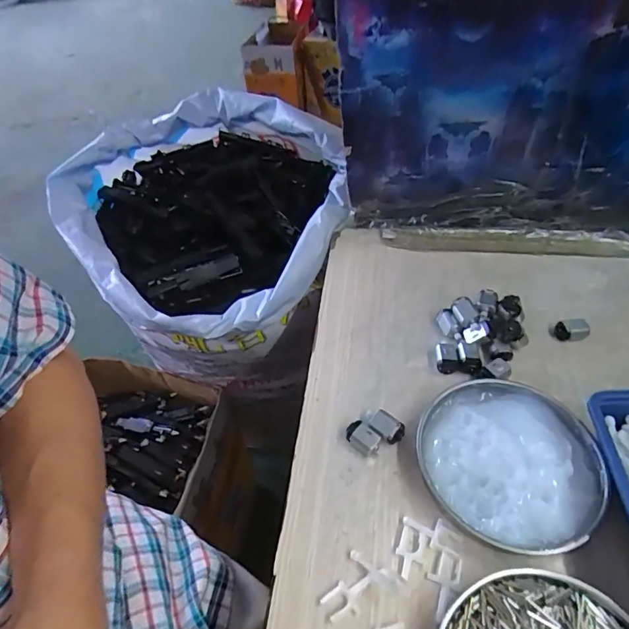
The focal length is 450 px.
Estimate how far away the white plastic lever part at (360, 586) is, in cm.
29.7
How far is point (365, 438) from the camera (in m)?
0.362
